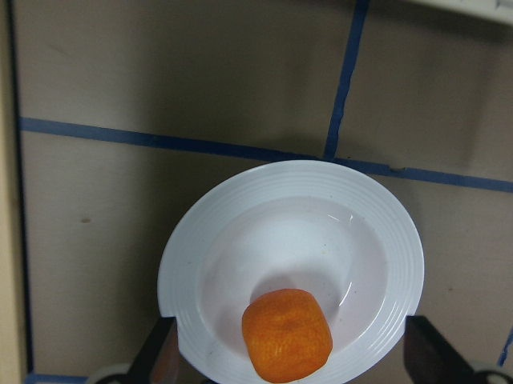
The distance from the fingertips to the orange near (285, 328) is 14.6cm.
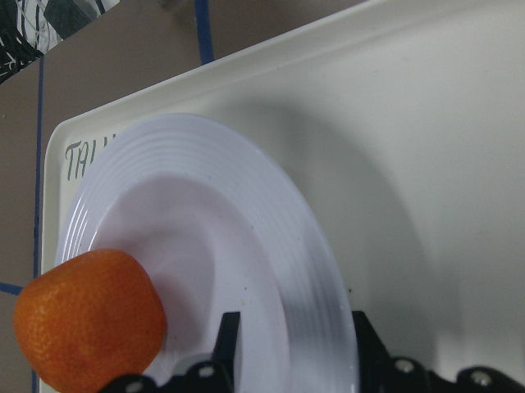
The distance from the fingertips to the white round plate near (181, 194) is 8.0cm.
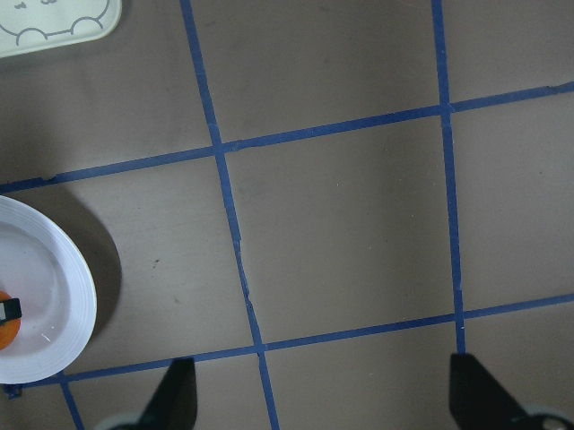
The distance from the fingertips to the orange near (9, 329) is 42.0cm.
